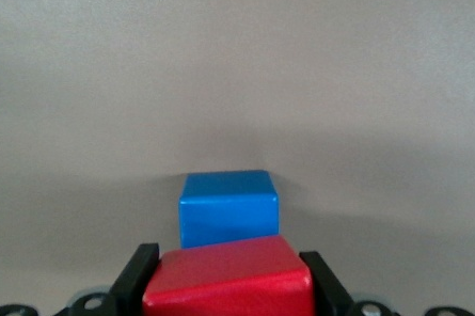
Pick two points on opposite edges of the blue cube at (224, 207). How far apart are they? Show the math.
True size: about 4.9 cm
Edge pixels: (179, 211), (279, 204)
Size in pixels = sqrt((279 - 179)^2 + (211 - 204)^2) = 100 px
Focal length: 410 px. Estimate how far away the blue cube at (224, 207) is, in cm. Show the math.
Distance = focal length * true size / size in pixels = 410 * 4.9 / 100 = 20.1 cm
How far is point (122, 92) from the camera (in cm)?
23.7
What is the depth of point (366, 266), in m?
0.265
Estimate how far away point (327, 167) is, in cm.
25.4
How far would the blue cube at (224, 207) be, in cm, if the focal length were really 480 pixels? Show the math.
Distance = focal length * true size / size in pixels = 480 * 4.9 / 100 = 23.5 cm
